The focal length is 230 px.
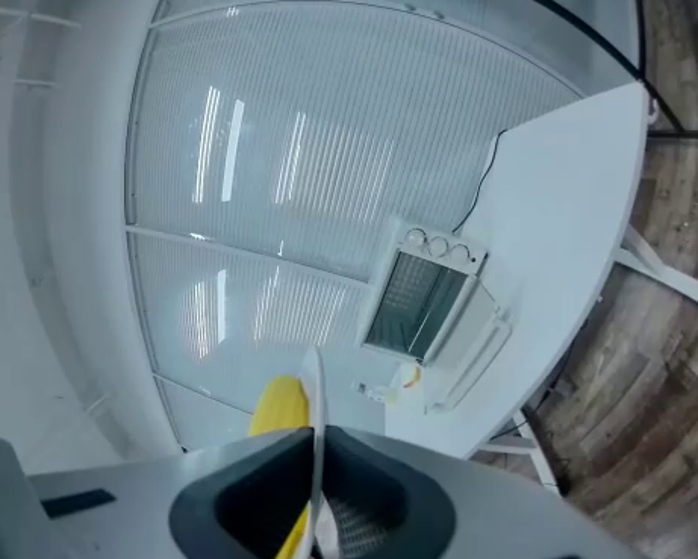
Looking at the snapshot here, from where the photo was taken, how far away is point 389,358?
1080mm

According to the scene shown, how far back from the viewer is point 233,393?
1.26m

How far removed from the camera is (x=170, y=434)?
1.56 m

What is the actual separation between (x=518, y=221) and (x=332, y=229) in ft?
2.04

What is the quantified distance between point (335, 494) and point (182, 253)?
1234mm

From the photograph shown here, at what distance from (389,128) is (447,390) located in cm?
87.7

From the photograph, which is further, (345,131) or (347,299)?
(347,299)

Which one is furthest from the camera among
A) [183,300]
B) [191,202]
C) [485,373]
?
[183,300]

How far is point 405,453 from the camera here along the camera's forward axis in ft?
0.22

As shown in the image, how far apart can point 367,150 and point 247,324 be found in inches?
37.38

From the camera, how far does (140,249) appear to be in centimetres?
97.1

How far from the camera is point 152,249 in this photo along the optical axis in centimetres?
96.8

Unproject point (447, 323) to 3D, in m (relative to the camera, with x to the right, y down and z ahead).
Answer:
(0.309, 0.130, 0.689)

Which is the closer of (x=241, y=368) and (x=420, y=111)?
(x=420, y=111)

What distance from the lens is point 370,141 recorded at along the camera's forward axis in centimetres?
79.1

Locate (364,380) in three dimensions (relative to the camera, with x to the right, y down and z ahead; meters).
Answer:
(0.090, 0.533, 1.139)

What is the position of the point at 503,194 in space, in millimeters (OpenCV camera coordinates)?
(468, -265, 635)

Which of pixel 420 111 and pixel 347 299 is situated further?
pixel 347 299

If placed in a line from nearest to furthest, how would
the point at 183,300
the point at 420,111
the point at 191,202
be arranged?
the point at 420,111 → the point at 191,202 → the point at 183,300

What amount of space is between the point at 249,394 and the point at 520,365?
142.3cm

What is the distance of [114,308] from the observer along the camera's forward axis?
1.11m

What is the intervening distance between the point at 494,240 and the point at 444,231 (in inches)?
10.33

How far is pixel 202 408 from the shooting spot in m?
1.35
